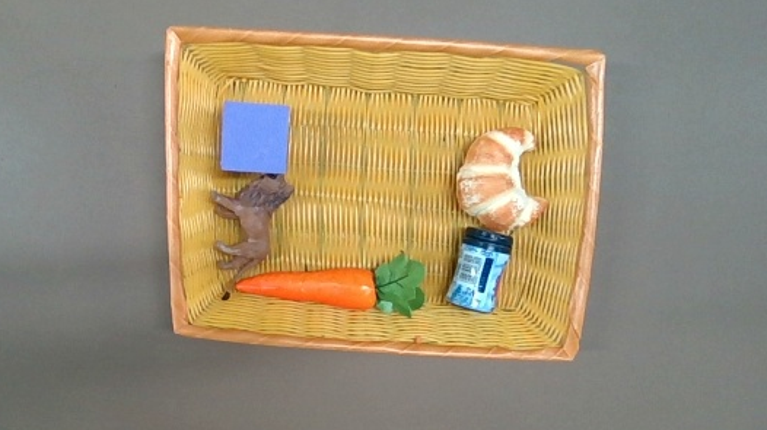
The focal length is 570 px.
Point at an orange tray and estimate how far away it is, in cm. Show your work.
Location: (376, 48)
Edges: (166, 183), (597, 206)
Span in the image = √((597 - 166)² + (206 - 183)²) = 432 px
True span ≈ 39.6 cm
Depth = focal length × true span / span in the image = 570 × 39.6 / 432 = 52.2 cm
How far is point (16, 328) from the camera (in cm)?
60.6
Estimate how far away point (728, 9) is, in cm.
54.8
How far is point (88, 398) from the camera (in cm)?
61.6
